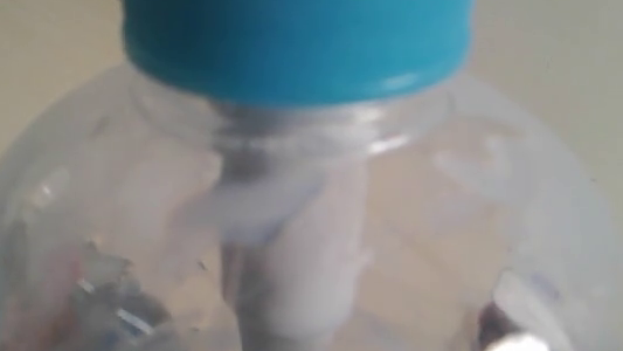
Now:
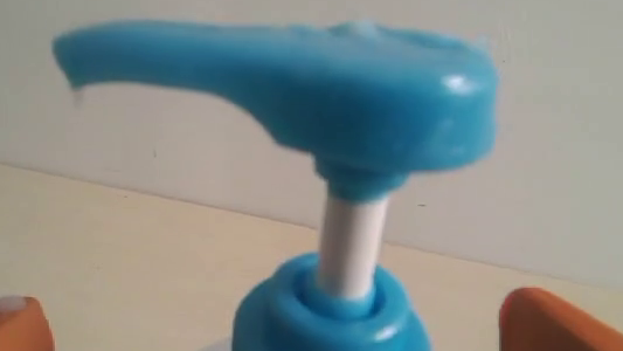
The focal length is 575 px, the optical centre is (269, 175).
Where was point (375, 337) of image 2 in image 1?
moved
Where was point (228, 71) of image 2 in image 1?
moved
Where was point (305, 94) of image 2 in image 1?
moved
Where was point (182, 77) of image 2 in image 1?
moved
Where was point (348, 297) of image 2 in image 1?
moved
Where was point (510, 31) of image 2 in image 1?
out of view
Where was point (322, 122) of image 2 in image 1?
moved
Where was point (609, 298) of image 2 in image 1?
out of view
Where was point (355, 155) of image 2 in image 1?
moved
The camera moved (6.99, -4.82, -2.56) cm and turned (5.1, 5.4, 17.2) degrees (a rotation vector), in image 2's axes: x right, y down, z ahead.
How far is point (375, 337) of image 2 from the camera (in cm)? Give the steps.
In image 1: it moved, so can't triangulate
Estimated depth ≈ 9.1 cm
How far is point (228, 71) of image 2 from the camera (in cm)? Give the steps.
In image 1: it moved, so can't triangulate
Estimated depth ≈ 7.7 cm
